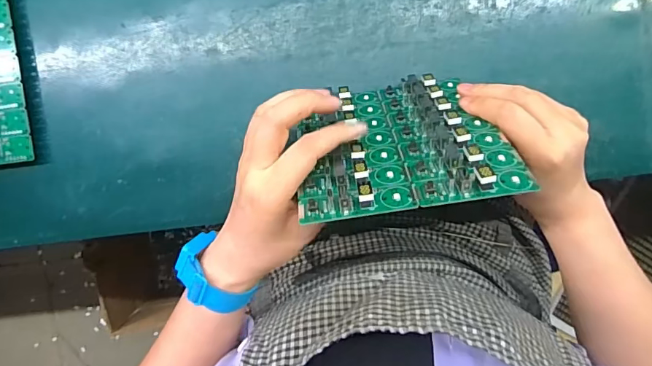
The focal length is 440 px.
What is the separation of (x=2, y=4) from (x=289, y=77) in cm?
23.6

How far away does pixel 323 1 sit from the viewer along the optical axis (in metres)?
0.361

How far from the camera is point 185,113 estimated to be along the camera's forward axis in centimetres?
36.6

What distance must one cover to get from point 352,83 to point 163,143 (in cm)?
16.6

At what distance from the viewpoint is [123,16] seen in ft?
1.195

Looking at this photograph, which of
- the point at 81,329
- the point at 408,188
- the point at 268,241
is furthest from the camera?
the point at 81,329

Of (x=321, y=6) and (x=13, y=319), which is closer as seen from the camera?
(x=321, y=6)

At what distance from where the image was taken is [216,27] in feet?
1.193

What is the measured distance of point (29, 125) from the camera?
361mm

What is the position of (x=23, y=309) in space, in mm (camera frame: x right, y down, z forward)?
(-738, 309, 1067)

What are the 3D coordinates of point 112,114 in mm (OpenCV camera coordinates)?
(-180, -57, 369)

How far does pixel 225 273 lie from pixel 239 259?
1.8cm

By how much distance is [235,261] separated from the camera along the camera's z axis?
301 mm

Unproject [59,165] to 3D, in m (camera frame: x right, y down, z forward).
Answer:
(-0.226, -0.015, 0.371)

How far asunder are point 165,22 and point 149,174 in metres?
0.127

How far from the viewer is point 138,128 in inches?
14.50

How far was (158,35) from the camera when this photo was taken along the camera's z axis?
0.365m

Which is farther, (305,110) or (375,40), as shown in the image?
(375,40)

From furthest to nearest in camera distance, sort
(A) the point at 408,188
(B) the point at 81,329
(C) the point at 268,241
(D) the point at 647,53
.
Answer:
1. (B) the point at 81,329
2. (D) the point at 647,53
3. (C) the point at 268,241
4. (A) the point at 408,188

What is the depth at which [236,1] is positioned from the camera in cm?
36.2

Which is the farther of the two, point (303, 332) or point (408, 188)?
point (303, 332)

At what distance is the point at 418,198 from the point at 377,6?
0.620ft

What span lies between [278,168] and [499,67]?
0.215 m
